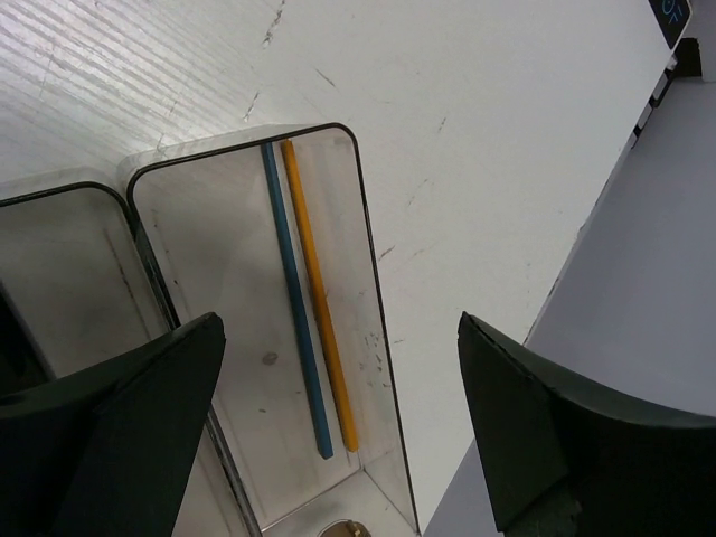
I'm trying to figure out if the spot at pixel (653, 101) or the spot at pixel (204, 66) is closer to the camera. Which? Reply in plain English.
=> I'd say the spot at pixel (204, 66).
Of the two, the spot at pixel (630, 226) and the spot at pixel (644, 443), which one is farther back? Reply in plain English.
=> My answer is the spot at pixel (630, 226).
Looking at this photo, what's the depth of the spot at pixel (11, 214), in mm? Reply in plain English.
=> Estimated at 159 mm.
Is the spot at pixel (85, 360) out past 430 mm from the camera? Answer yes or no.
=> no
